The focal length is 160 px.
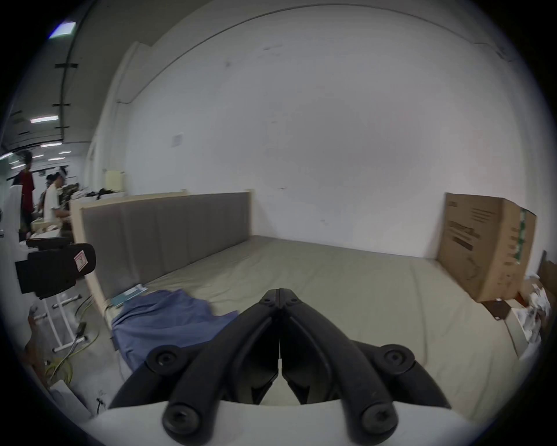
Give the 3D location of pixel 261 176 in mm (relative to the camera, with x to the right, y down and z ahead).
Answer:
(-135, -373, 1280)

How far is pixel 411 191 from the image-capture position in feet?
2.835

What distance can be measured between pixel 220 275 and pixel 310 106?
1261 mm

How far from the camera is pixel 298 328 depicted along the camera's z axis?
2.72 inches

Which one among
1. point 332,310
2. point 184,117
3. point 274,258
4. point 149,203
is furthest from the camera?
point 184,117

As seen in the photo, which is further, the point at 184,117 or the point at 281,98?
the point at 184,117

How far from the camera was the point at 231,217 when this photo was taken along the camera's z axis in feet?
3.471

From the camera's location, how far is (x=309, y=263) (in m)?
0.852

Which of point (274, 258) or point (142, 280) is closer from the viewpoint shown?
point (142, 280)

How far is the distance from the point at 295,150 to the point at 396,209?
0.828 m

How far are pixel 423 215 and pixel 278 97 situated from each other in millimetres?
1413

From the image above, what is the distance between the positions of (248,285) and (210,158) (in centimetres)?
132.5

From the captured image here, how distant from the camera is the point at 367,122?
887 millimetres

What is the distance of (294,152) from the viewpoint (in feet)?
3.747

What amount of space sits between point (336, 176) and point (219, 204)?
0.794 metres

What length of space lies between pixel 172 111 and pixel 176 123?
314 millimetres

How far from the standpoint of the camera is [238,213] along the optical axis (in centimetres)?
113.6

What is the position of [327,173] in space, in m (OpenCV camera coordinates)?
(0.341, -0.345, 1.083)

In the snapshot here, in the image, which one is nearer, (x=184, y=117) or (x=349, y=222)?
(x=349, y=222)

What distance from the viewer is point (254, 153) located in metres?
1.267

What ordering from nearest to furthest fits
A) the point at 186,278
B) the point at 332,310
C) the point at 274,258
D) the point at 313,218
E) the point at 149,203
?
the point at 332,310 → the point at 149,203 → the point at 186,278 → the point at 274,258 → the point at 313,218

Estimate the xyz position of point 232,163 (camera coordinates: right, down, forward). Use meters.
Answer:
(-0.408, -0.530, 1.366)

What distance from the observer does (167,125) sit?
5.503ft
